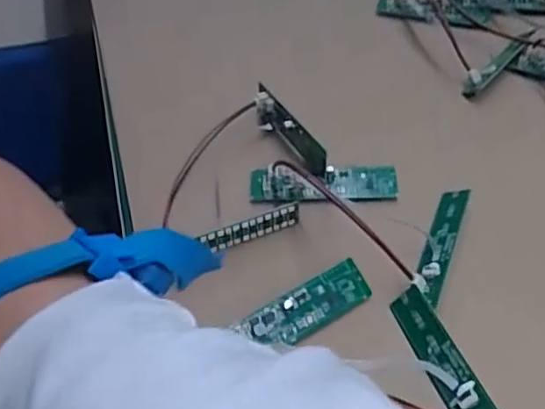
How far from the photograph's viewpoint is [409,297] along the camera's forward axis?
301 millimetres

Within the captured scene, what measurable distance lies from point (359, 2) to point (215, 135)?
1.416 feet

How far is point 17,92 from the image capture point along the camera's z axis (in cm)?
77.3

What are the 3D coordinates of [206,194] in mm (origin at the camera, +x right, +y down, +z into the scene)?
(-41, -6, 394)

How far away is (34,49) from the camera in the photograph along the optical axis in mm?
773

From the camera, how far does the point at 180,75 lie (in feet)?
2.933

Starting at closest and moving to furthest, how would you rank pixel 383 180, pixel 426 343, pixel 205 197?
pixel 426 343, pixel 383 180, pixel 205 197

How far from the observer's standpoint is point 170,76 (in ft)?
2.998

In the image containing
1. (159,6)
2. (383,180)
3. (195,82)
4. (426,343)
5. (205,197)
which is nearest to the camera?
(426,343)

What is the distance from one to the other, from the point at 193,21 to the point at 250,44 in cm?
8.7

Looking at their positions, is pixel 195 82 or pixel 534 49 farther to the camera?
pixel 195 82

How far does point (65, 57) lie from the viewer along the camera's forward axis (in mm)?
741

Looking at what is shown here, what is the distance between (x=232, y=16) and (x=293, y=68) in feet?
0.534

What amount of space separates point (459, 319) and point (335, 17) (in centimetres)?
46.5

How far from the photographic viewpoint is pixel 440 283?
0.303 metres

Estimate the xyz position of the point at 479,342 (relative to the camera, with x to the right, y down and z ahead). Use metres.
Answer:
(0.140, 0.093, 0.418)

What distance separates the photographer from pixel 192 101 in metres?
1.004

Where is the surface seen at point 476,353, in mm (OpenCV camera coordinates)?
(138, 101, 418)

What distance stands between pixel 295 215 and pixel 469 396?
127 millimetres

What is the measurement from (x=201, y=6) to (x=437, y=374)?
1.760ft

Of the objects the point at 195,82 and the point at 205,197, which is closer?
the point at 205,197

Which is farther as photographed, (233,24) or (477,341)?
(233,24)

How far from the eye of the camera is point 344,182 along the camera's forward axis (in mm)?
357
